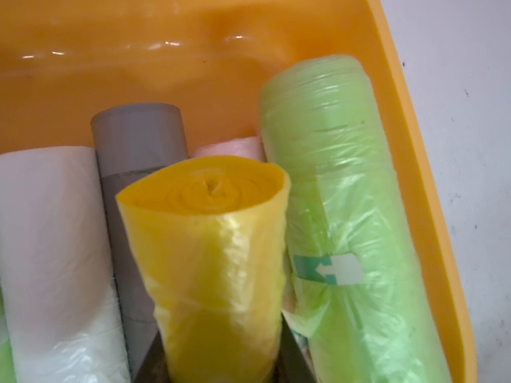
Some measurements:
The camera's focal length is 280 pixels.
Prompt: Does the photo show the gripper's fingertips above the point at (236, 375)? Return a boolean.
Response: True.

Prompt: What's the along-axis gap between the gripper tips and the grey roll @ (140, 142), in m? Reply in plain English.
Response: The forward offset of the grey roll @ (140, 142) from the gripper's fingertips along the tool axis is 0.06 metres.

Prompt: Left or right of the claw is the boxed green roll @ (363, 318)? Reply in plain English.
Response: The lateral correction needed for the boxed green roll @ (363, 318) is to the right.

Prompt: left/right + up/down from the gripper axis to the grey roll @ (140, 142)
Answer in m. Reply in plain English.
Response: The in-plane displacement from the gripper axis to the grey roll @ (140, 142) amounts to 0.03 metres to the left and 0.04 metres up.

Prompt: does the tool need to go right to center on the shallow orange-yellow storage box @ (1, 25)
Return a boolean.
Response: false

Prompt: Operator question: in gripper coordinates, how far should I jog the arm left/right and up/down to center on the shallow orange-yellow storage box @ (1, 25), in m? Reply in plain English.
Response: In the end effector's frame, pointing the fingers straight at the shallow orange-yellow storage box @ (1, 25) calls for a shift of 0.10 metres to the left and 0.08 metres up.

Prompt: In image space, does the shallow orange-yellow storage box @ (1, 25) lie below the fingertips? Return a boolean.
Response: False.

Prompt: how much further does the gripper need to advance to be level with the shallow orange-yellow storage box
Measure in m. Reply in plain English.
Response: The along-axis distance from the fingertips to the shallow orange-yellow storage box works out to 0.09 metres.

